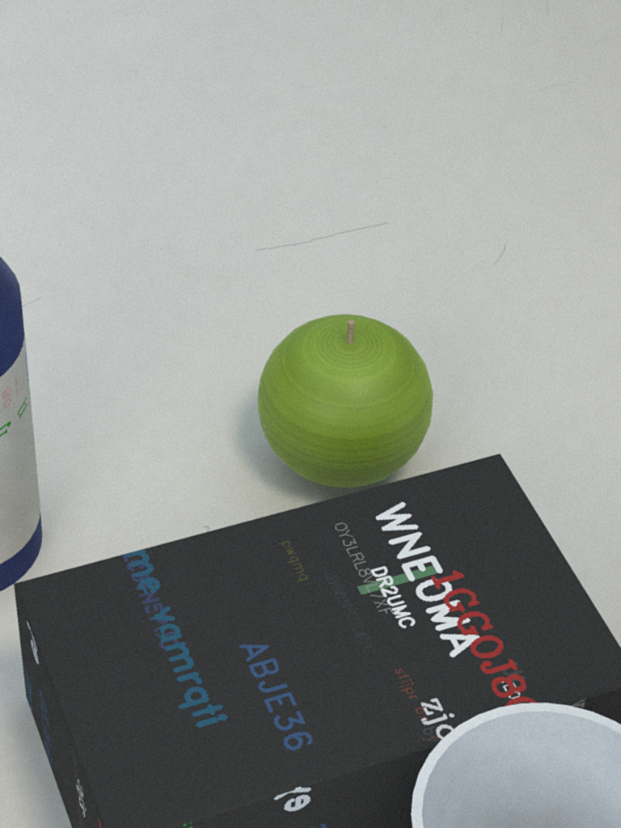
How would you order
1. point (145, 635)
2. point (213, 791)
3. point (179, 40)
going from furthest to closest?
point (179, 40)
point (145, 635)
point (213, 791)

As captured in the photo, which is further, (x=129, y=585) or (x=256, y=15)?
(x=256, y=15)

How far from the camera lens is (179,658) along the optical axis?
58.7 cm

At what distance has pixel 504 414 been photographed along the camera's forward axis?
755 mm

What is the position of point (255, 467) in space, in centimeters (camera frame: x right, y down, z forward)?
(-2.1, 2.1, 72.9)

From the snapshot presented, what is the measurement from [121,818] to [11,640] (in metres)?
0.137

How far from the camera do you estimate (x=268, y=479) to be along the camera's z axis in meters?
0.725

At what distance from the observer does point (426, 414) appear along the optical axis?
0.702 metres

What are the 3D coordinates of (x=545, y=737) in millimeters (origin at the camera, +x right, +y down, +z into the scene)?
(70, 97, 566)

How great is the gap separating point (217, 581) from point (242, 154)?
309 mm

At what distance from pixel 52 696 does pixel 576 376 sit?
0.943ft

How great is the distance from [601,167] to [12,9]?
302mm

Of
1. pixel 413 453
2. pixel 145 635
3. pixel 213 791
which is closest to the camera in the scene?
pixel 213 791

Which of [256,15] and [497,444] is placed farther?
[256,15]

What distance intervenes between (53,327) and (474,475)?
217 millimetres

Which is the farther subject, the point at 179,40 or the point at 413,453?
the point at 179,40

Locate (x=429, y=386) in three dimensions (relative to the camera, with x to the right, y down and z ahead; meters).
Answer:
(0.044, -0.010, 0.705)

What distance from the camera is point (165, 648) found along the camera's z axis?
0.589 metres

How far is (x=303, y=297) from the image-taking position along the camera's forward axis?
798 mm

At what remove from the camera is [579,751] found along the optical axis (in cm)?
56.7

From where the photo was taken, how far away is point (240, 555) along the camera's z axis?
0.616 meters

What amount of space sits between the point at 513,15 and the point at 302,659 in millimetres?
468

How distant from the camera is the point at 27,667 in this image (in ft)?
2.054
